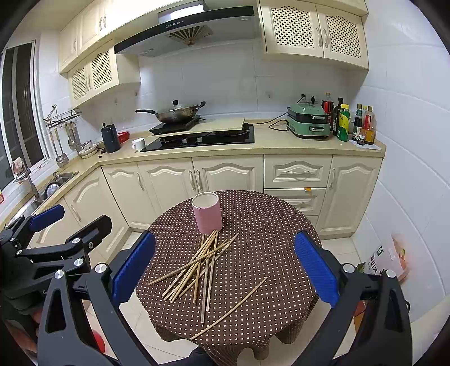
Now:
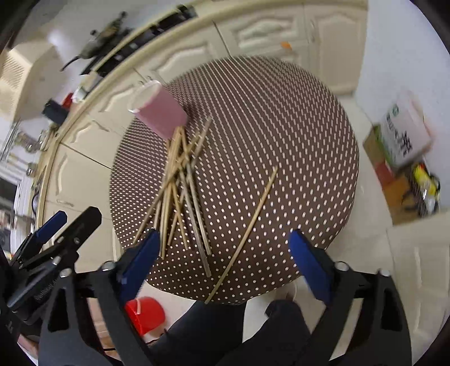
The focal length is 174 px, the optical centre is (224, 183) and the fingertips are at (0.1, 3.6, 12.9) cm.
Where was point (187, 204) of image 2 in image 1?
[203, 279]
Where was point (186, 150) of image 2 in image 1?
[215, 248]
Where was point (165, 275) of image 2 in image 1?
[167, 313]
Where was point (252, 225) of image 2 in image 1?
[241, 303]
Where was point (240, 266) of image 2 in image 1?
[224, 323]
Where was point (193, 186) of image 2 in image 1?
[211, 270]
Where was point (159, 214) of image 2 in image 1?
[180, 276]
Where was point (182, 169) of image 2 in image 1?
[208, 258]
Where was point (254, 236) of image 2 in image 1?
[240, 309]
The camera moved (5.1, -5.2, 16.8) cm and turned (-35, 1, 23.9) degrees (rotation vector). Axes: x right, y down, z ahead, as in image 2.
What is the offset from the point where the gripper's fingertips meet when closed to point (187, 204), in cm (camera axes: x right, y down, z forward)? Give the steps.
Same point in image 1: (203, 279)
Lens distortion: too large to triangulate
Estimated depth ≈ 27.4 cm
Right of the camera ≈ -6.0 cm
Down from the camera ≈ 3.4 cm
Offset = (right, down, depth) − fingertips = (-6.0, 3.4, 27.4) − (0.1, 3.6, 12.9) = (-6.1, -0.2, 14.5) cm
Between the fingers? no
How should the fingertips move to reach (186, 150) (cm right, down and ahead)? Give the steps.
Same point in image 1: (215, 248)
Lens distortion: too large to triangulate
Estimated depth ≈ 31.2 cm
Right of the camera ≈ -7.0 cm
Down from the camera ≈ -6.1 cm
Offset = (right, down, depth) − fingertips = (-7.0, -6.1, 31.2) − (0.1, 3.6, 12.9) = (-7.1, -9.7, 18.3) cm
Between the fingers? no
